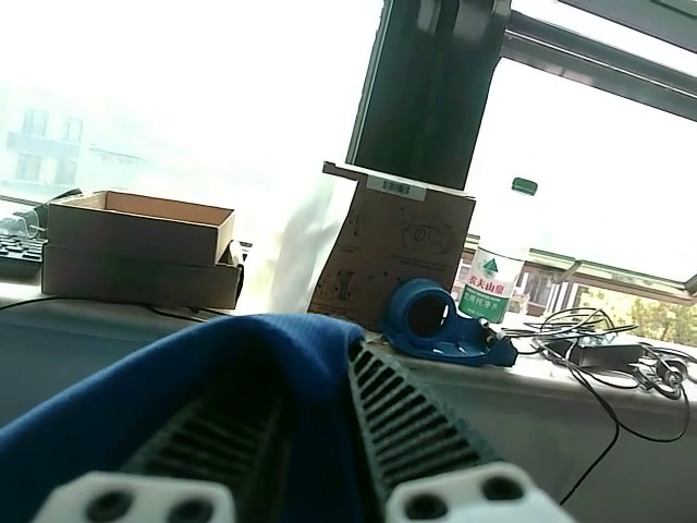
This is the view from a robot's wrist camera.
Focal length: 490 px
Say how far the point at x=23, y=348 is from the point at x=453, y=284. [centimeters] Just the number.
46.3
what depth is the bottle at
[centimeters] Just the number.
59.2
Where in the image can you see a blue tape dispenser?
x=441, y=323
